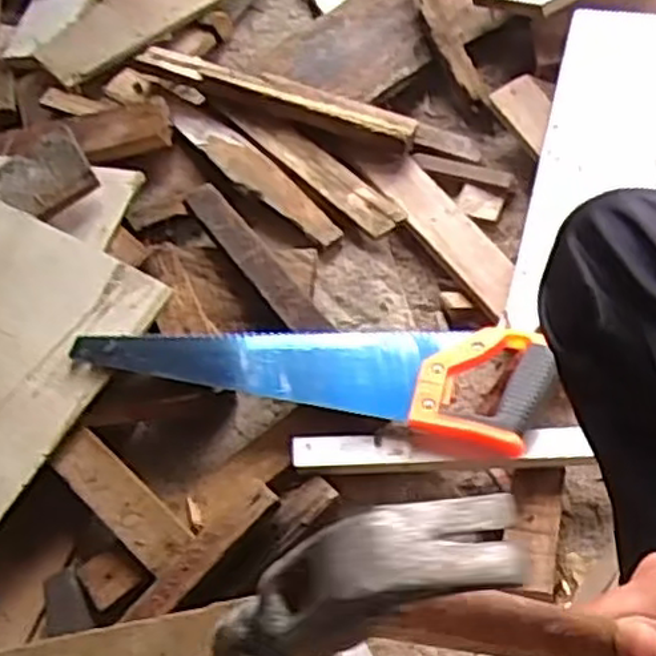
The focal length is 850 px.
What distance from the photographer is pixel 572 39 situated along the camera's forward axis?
0.925m

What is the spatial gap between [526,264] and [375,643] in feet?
1.281

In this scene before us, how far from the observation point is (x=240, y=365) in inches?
29.88

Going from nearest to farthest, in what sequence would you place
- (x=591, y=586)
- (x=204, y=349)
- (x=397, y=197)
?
1. (x=591, y=586)
2. (x=204, y=349)
3. (x=397, y=197)

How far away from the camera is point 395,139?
944 millimetres

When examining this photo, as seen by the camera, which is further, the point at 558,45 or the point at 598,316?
the point at 558,45

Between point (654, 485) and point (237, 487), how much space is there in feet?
1.145

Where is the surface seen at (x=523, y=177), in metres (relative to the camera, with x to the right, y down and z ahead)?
(0.210, -0.159, 0.921)

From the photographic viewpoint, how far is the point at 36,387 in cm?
77.7

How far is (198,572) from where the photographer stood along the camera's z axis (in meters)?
0.665

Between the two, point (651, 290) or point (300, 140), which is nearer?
point (651, 290)

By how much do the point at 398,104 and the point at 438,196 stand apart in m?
0.153

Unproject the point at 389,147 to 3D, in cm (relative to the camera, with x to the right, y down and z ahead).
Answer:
(6.7, -19.2, 94.2)

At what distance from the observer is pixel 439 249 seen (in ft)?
2.864

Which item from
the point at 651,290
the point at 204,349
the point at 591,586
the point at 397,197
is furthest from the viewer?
the point at 397,197

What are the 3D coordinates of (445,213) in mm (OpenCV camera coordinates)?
(122, -116, 891)

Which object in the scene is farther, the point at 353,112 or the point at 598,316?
the point at 353,112

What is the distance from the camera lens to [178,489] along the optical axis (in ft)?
2.494

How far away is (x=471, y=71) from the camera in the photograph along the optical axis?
993 millimetres

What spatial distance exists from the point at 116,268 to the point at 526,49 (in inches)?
20.48

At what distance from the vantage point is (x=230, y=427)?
78.9 cm

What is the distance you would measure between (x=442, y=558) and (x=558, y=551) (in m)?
0.523

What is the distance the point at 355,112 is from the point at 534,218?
0.787 ft
